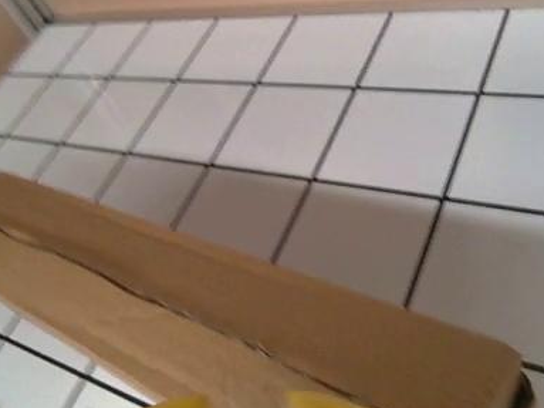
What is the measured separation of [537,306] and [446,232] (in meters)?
0.072

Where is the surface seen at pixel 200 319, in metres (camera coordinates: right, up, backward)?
(-0.023, -0.037, -0.180)

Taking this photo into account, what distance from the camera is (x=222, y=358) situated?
0.563 feet

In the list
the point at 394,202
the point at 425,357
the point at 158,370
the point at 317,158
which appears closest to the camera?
the point at 425,357

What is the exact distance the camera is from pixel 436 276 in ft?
1.170

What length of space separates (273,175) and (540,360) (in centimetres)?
23.1

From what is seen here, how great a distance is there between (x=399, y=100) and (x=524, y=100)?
9.0cm

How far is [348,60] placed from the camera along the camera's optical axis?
508 mm

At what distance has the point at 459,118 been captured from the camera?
426 millimetres

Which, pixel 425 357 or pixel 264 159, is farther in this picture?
pixel 264 159

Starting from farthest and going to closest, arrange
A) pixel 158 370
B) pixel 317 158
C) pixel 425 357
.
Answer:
1. pixel 317 158
2. pixel 158 370
3. pixel 425 357

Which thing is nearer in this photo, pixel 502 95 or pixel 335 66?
pixel 502 95

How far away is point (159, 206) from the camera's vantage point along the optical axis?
18.78 inches

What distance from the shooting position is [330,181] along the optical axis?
43.2cm

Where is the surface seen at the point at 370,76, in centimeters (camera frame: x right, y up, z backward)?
(8.3, 10.9, -48.6)

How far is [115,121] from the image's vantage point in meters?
0.575

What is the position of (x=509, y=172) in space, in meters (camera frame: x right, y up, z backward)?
(0.158, 0.021, -0.384)

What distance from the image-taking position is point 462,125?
16.60 inches

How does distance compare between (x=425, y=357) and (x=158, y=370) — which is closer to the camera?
(x=425, y=357)

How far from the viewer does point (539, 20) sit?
0.459 m

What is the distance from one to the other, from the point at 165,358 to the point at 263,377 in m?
0.039

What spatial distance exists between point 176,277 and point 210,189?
27.4 centimetres

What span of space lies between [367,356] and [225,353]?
0.043 metres
